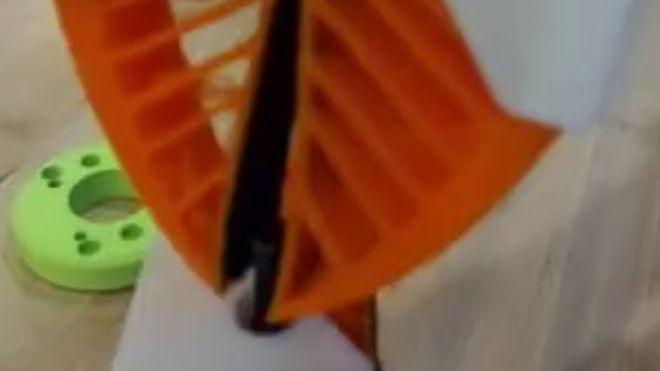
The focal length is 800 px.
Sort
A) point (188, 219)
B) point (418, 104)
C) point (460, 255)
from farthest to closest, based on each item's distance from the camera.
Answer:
point (460, 255)
point (188, 219)
point (418, 104)

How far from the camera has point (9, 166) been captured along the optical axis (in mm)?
433

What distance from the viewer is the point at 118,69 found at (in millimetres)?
143

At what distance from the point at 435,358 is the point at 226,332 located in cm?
20.5

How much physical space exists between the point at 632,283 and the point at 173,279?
296 millimetres

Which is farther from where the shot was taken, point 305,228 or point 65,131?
point 65,131

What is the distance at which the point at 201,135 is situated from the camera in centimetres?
15.1

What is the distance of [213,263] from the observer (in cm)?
15.6

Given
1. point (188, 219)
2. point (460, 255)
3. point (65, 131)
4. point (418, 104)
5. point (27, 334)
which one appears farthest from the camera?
point (65, 131)

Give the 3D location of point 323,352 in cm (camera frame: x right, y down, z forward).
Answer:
(-0.1, 3.2, 16.0)

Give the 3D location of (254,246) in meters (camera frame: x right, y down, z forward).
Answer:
(-0.014, 0.011, 0.153)

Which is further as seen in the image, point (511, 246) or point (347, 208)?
point (511, 246)

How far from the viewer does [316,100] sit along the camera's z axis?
0.132 meters

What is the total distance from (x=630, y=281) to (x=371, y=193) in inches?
11.47

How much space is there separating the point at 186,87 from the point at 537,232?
0.298 meters

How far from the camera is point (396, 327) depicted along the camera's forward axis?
361 mm

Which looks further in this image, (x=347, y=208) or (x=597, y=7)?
(x=347, y=208)

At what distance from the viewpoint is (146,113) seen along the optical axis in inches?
5.80

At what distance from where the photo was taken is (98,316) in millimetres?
360

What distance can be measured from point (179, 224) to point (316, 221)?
2.9 centimetres

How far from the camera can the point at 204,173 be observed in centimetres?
15.3

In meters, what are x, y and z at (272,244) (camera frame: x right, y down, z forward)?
(-0.011, 0.011, 0.151)
